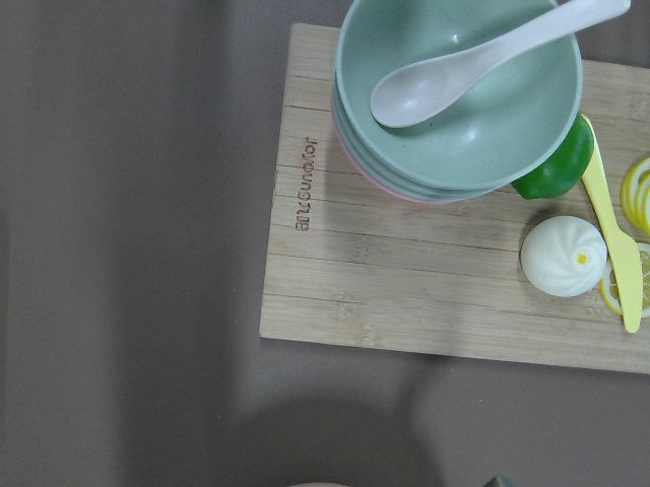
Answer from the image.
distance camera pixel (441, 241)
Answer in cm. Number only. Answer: 36.1
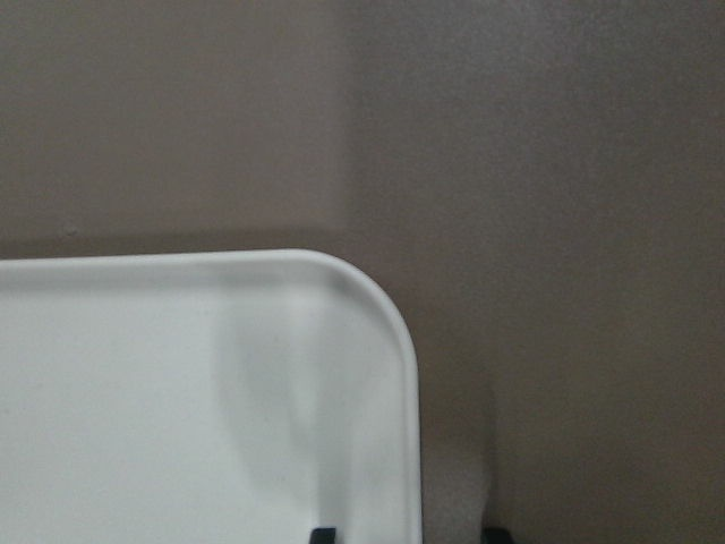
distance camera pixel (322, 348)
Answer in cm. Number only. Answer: 15.7
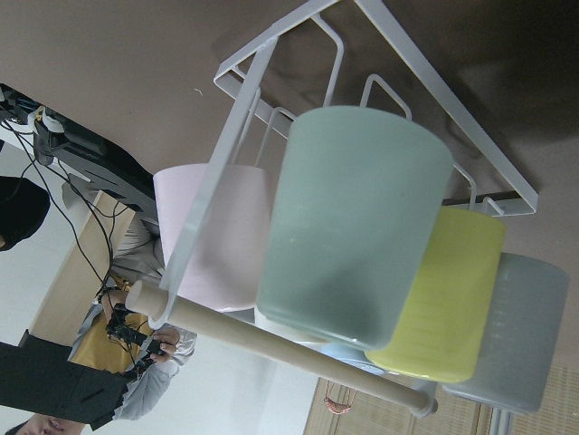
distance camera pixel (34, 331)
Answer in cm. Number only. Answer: 95.5
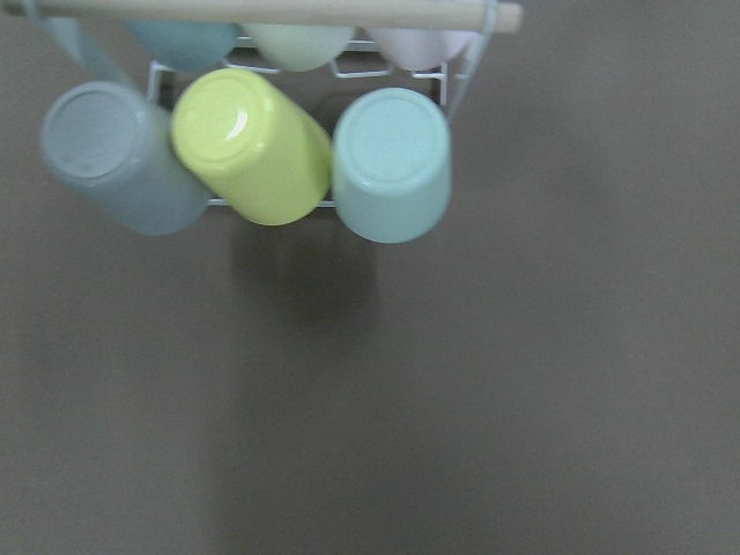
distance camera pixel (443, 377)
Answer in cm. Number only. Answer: 40.9
